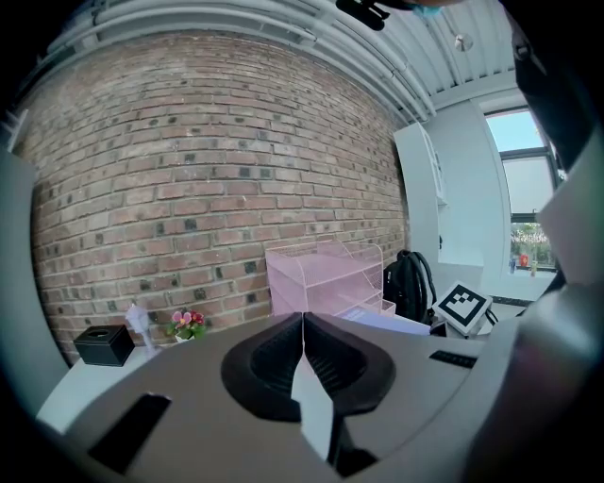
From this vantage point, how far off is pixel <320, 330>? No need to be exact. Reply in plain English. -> It's 8 centimetres away.
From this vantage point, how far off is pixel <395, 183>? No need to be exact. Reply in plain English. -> It's 104 centimetres away.
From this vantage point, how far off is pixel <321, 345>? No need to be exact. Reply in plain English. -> It's 8 centimetres away.
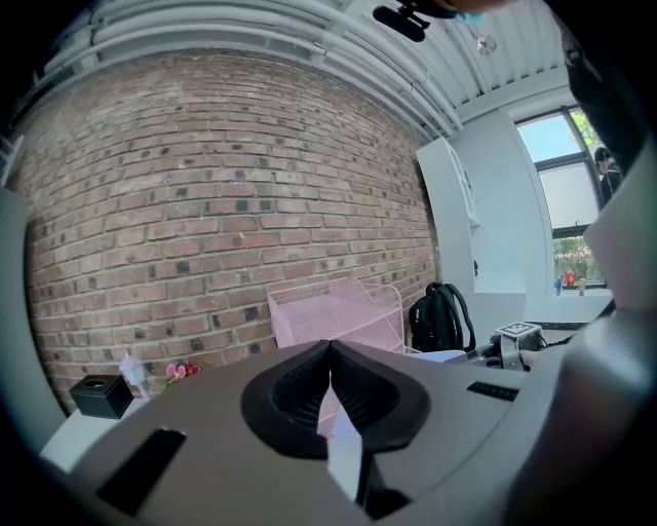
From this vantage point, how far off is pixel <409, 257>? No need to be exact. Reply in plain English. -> It's 89 centimetres away.
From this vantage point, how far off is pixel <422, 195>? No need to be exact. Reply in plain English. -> It's 108 centimetres away.
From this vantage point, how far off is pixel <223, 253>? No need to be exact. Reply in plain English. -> It's 42 centimetres away.
